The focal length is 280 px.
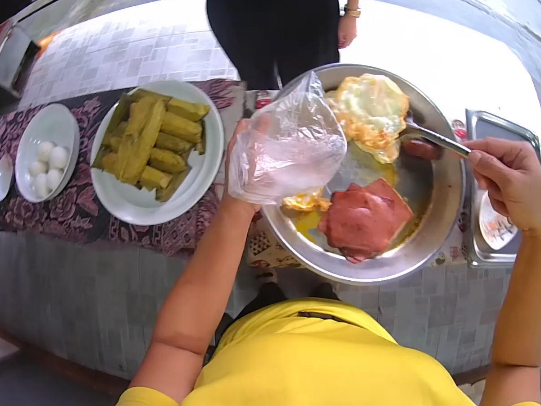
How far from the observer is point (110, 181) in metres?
0.46

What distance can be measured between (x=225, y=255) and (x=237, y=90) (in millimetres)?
315

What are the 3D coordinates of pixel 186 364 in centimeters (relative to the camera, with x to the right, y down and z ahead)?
(-9.4, 17.5, 25.6)

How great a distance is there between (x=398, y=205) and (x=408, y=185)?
0.146 feet

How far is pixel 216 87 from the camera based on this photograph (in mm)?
477

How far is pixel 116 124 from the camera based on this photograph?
43.6 centimetres

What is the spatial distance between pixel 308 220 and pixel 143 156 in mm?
292

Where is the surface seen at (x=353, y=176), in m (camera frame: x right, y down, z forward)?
(0.149, -0.047, 0.480)

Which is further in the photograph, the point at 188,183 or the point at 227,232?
the point at 188,183

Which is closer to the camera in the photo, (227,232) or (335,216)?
(227,232)

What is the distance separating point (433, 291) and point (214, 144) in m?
1.40

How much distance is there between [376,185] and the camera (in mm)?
475

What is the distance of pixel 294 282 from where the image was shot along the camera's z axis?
124.4cm

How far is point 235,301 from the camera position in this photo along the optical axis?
1.23m

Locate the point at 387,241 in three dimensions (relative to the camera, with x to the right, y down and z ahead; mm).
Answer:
(204, 68, 455)

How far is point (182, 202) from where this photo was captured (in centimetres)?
44.3

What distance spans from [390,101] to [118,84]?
5.545 feet

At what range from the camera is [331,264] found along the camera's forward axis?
1.485 ft

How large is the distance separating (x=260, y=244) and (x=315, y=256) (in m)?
0.09

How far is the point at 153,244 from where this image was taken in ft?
1.52
